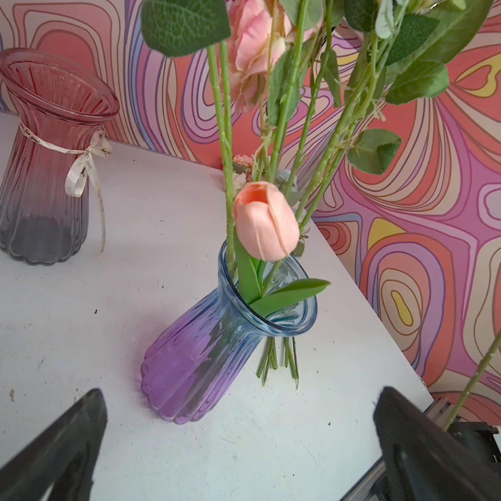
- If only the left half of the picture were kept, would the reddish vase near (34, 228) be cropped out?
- No.
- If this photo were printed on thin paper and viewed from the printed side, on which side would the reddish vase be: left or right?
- Left.
